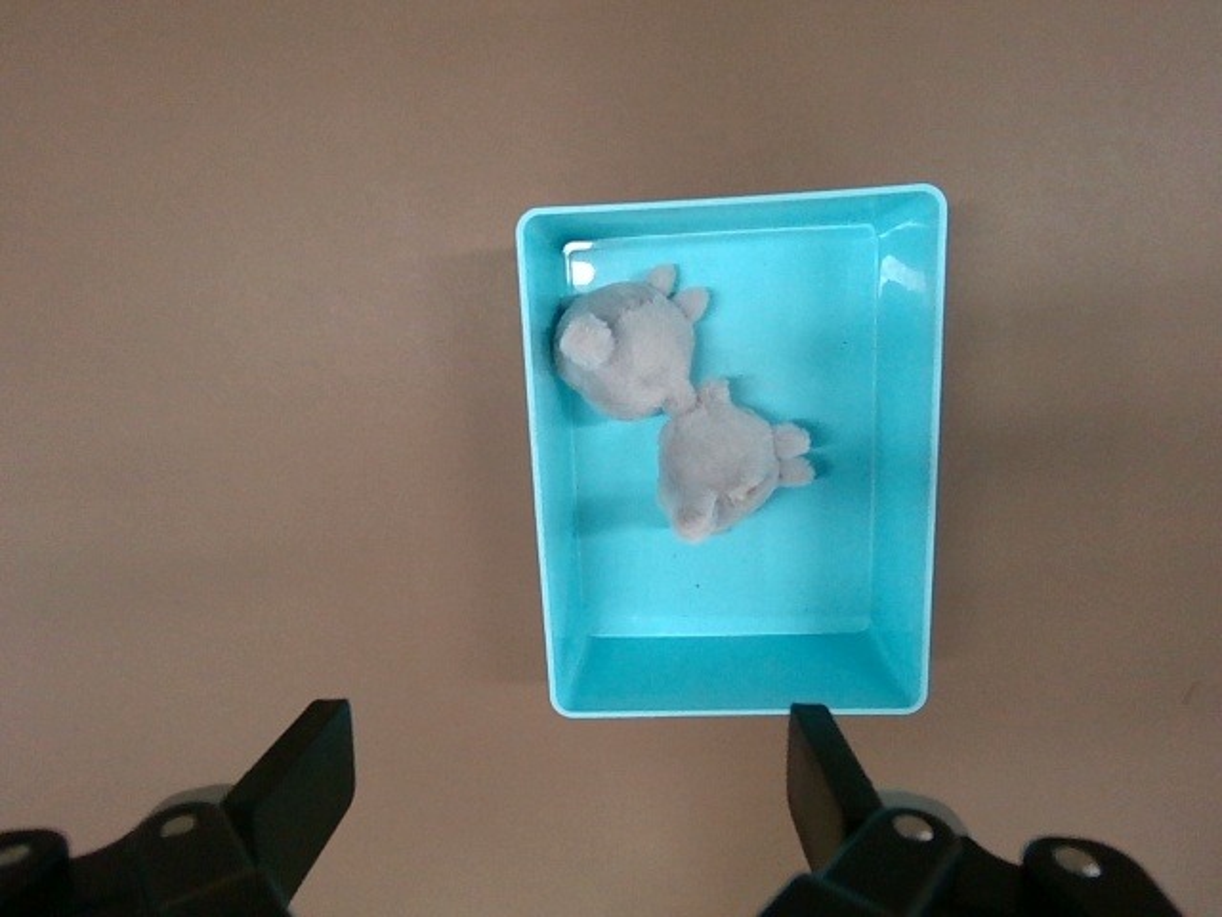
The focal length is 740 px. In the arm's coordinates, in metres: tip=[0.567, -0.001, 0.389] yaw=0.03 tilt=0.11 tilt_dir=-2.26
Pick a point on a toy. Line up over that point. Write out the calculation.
Toy: at (625, 339)
Spot straight below the gripper: (642, 459)
Error right in the image ≈ -0.006 m
Error up in the image ≈ 0.088 m
Image right, in the arm's axes = (cos(yaw), sin(yaw)) = (cos(0.03), sin(0.03)) = (1.000, 0.030)
Image up, in the arm's axes = (-sin(yaw), cos(yaw)) = (-0.030, 1.000)
Move = error right · image right + error up · image up = -0.006 · (1.000, 0.030) + 0.088 · (-0.030, 1.000) = (-0.009, 0.088) m
New position = tip + move = (0.567, -0.001) + (-0.009, 0.088) = (0.558, 0.087) m
Distance to move = √((-0.009)² + 0.088²) = 0.088 m
Lined up before the move (within 0.02 m)? 0.088 ≥ 0.02, so no
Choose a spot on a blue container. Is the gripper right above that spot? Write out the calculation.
Blue container: at (804, 602)
Spot straight below the gripper: (642, 459)
Error right in the image ≈ 0.123 m
Error up in the image ≈ -0.114 m
Image right, in the arm's axes = (cos(yaw), sin(yaw)) = (cos(0.03), sin(0.03)) = (1.000, 0.030)
Image up, in the arm's axes = (-sin(yaw), cos(yaw)) = (-0.030, 1.000)
Move = error right · image right + error up · image up = 0.123 · (1.000, 0.030) + (-0.114) · (-0.030, 1.000) = (0.126, -0.110) m
New position = tip + move = (0.567, -0.001) + (0.126, -0.110) = (0.693, -0.111) m
Distance to move = √(0.126² + (-0.110)²) = 0.167 m
Lined up (within 0.02 m)? 0.167 ≥ 0.02, so no
